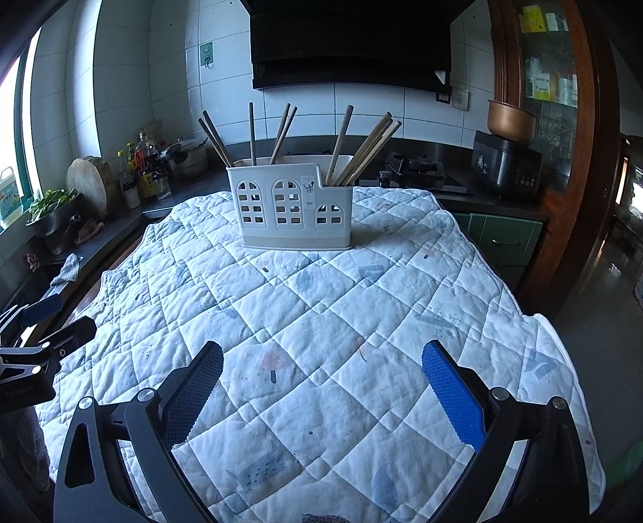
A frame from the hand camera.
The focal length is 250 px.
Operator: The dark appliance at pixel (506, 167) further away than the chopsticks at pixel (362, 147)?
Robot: Yes
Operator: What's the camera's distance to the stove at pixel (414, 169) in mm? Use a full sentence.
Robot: The camera is separated from the stove at pixel (414, 169) by 839 millimetres.
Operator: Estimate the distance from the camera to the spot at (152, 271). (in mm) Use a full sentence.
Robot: Relative to the camera, the spot at (152, 271) sits at a depth of 376 millimetres.
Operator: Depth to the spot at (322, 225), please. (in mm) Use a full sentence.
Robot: Relative to the camera, the spot at (322, 225) sits at a depth of 379 millimetres.
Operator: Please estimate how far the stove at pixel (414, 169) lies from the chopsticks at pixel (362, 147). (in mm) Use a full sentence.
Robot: The straight-line distance between the stove at pixel (414, 169) and the chopsticks at pixel (362, 147) is 677 millimetres.
